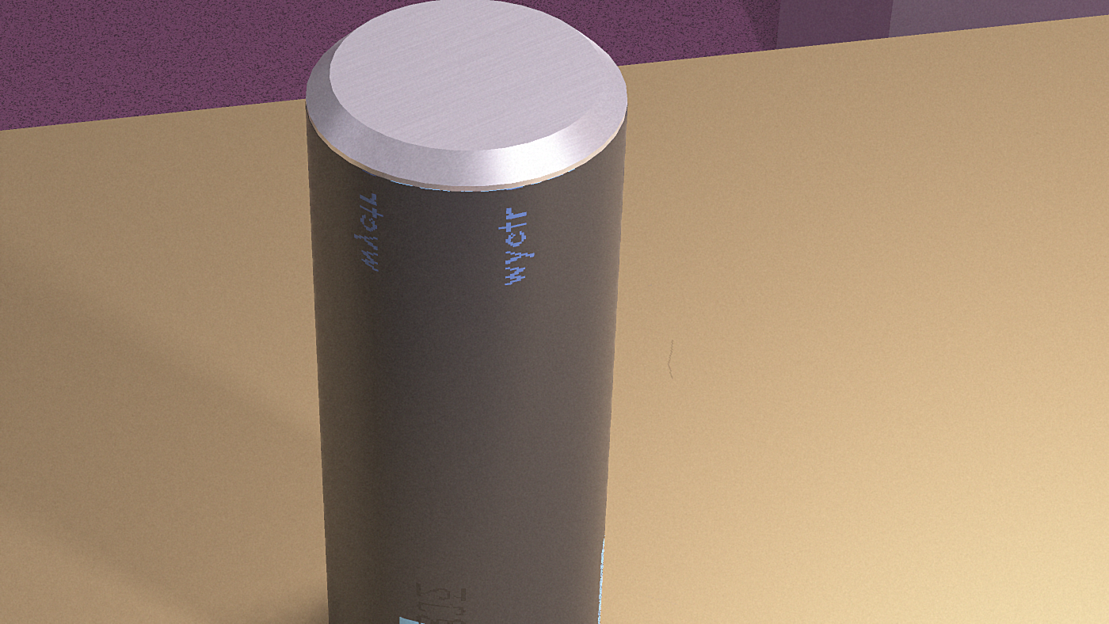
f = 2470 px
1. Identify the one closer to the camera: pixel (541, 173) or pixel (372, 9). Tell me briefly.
pixel (541, 173)
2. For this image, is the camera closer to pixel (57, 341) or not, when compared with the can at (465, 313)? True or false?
False
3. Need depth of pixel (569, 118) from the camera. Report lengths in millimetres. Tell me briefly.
About 395 millimetres.
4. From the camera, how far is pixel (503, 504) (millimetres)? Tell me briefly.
Approximately 431 millimetres.
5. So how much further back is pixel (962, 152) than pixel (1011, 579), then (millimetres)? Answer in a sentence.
It's 118 millimetres farther away.
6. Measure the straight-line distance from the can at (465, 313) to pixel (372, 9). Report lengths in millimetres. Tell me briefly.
About 1904 millimetres apart.
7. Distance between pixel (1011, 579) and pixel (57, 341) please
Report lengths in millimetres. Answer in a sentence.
It's about 217 millimetres.
